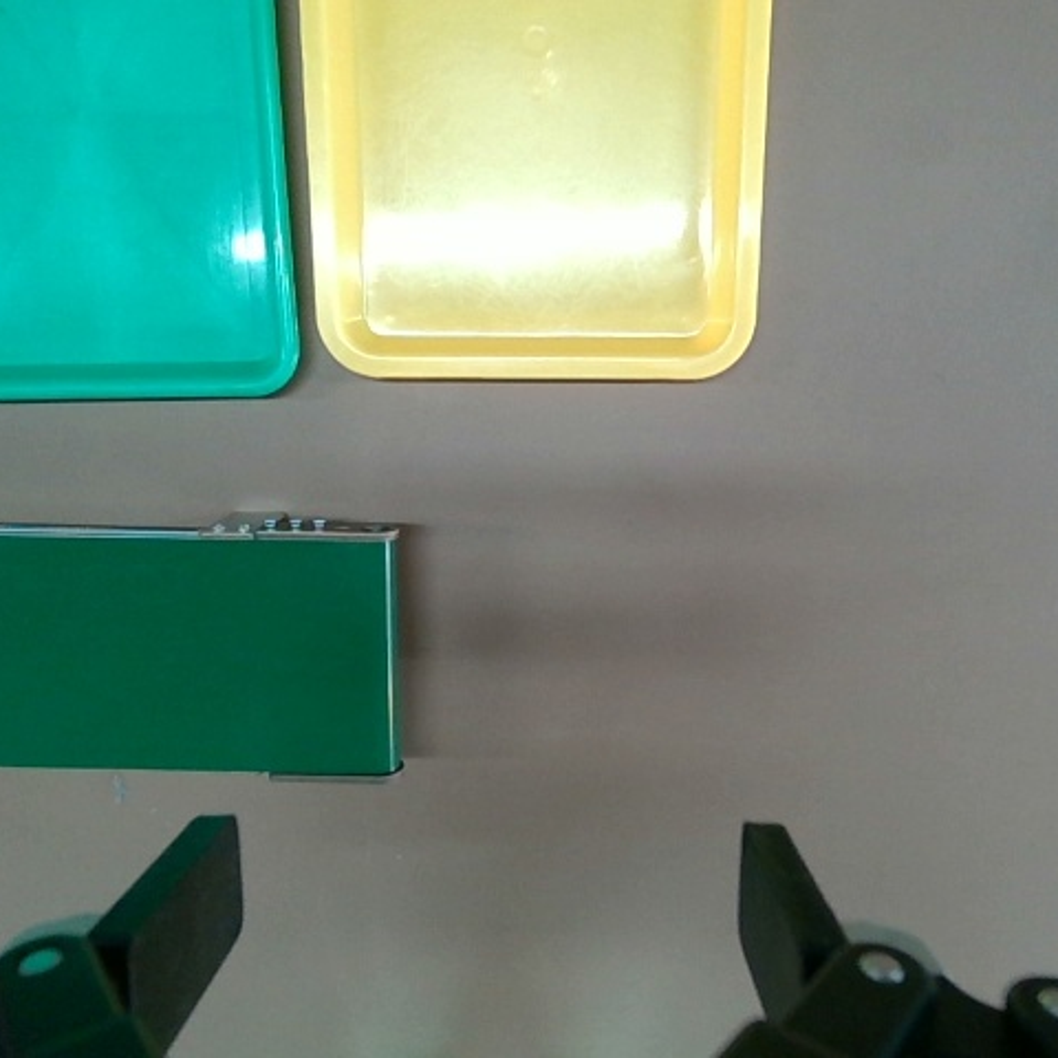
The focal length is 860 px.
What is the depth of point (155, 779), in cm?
60.5
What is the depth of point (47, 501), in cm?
56.4
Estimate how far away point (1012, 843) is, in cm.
61.7
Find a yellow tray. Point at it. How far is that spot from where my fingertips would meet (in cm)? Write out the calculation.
Where the fingertips would meet: at (498, 843), depth ≈ 16.4 cm
Yellow tray: at (536, 170), depth ≈ 51.9 cm
Ahead = object depth - fingertip depth = 51.9 - 16.4 = 35.5 cm
Right of the fingertips ≈ 0.0 cm
Down from the fingertips ≈ -28.1 cm
Total distance = sqrt(ahead^2 + right^2 + down^2) = sqrt(35.5^2 + 0.0^2 + (-28.1)^2) = 45.3 cm
